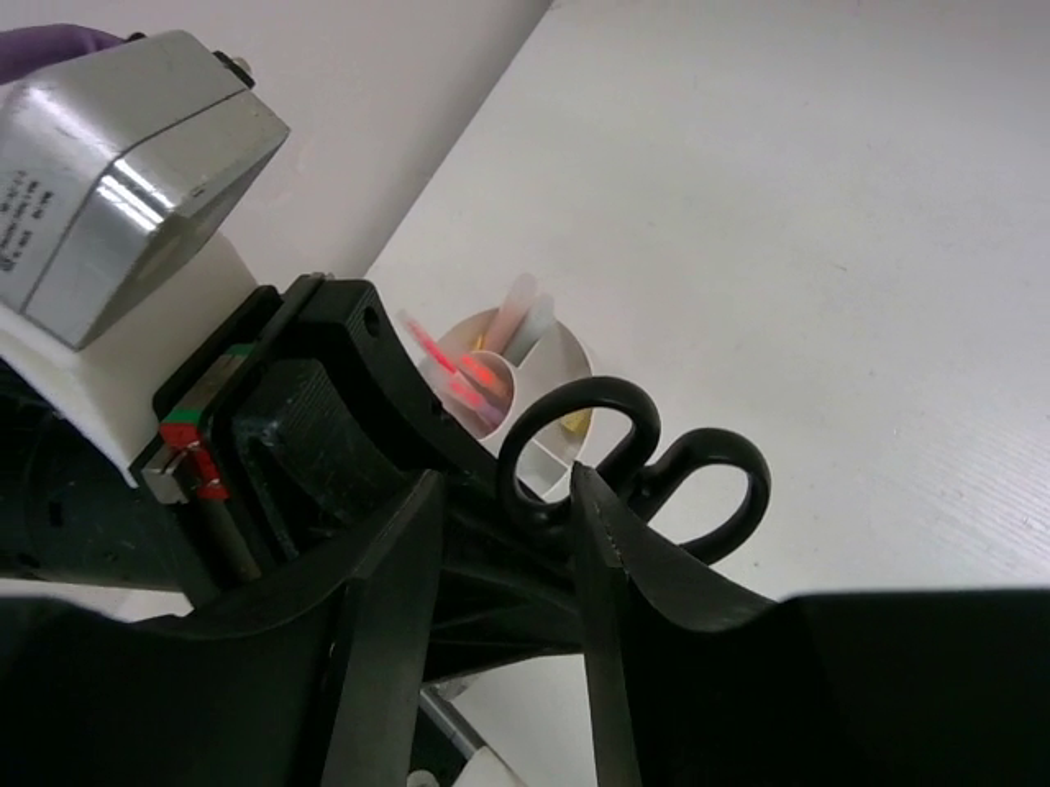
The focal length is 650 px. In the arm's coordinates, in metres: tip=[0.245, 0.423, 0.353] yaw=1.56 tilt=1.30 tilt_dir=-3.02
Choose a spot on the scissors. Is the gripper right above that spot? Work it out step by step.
Scissors: at (643, 484)
Spot straight below the gripper: (537, 498)
Gap right in the picture ≈ 0.032 m
Gap up in the picture ≈ -0.005 m (as if seen from straight overhead; perspective puts the point's pixel above the landing spot)
Picture right, in the arm's axes = (cos(yaw), sin(yaw)) = (cos(1.56), sin(1.56)) = (0.011, 1.000)
Picture up, in the arm's axes = (-sin(yaw), cos(yaw)) = (-1.000, 0.011)
Move = gap right × picture right + gap up × picture up = 0.032 × (0.011, 1.000) + (-0.005) × (-1.000, 0.011) = (0.005, 0.032) m
New position = tip + move = (0.245, 0.423) + (0.005, 0.032) = (0.250, 0.455) m
Length of the move = √(0.005² + 0.032²) = 0.032 m
Lined up (within 0.02 m)? 0.032 ≥ 0.02, so no
